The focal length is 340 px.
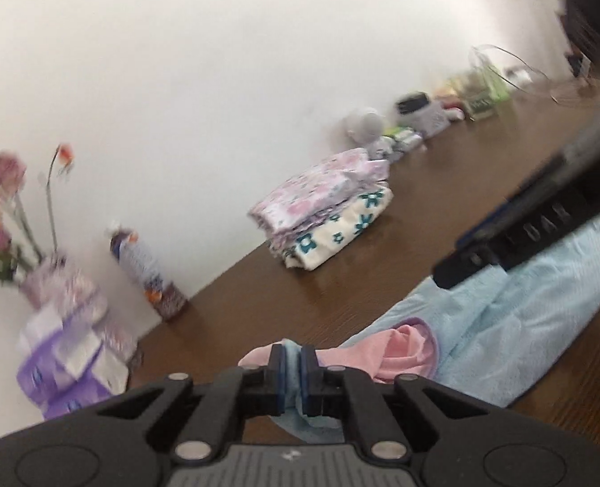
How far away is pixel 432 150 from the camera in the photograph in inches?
23.64

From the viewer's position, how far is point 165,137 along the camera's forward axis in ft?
1.898

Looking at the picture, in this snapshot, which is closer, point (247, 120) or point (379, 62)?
point (247, 120)

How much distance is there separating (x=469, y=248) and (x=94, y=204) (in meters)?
0.621

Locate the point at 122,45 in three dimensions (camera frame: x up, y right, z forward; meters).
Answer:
(0.408, -0.346, 0.511)

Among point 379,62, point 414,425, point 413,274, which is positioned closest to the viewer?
point 414,425

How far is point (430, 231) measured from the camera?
0.364 metres

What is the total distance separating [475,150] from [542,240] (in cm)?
46.7

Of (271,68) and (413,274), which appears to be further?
(271,68)

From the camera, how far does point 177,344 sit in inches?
18.66

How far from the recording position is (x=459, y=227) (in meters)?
0.339

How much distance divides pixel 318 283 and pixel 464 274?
0.816 feet

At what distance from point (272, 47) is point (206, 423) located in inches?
28.27

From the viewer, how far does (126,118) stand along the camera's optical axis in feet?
1.786

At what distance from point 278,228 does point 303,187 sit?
0.255 ft

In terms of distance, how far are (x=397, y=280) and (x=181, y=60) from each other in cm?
57.4

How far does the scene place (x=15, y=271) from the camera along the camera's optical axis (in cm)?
41.7

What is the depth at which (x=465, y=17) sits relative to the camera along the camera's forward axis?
2.537 feet

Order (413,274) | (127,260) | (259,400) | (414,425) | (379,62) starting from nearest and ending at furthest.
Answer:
(414,425) → (259,400) → (413,274) → (127,260) → (379,62)

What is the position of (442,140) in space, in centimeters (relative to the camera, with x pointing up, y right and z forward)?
(21.8, 29.4, 62.3)

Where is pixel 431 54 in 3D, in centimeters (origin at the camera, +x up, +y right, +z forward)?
(52.3, 35.5, 75.0)

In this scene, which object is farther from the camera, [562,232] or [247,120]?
[247,120]

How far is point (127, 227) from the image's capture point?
0.576m
